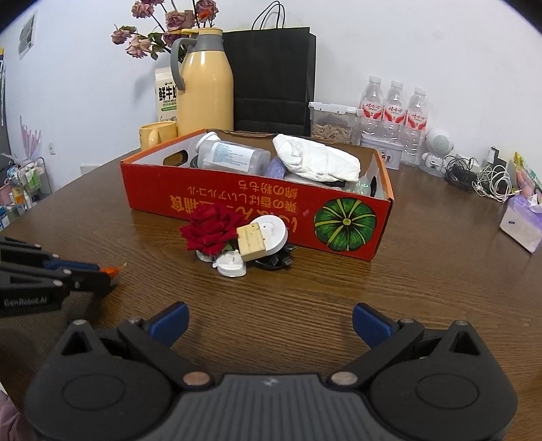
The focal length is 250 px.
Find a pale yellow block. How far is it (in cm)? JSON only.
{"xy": [251, 239], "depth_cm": 21.6}
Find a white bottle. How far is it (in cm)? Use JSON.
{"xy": [416, 109], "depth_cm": 50.7}
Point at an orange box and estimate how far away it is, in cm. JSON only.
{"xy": [326, 219], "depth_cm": 23.2}
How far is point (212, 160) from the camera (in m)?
0.305
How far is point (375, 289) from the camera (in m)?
0.214
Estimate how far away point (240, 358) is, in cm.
15.7
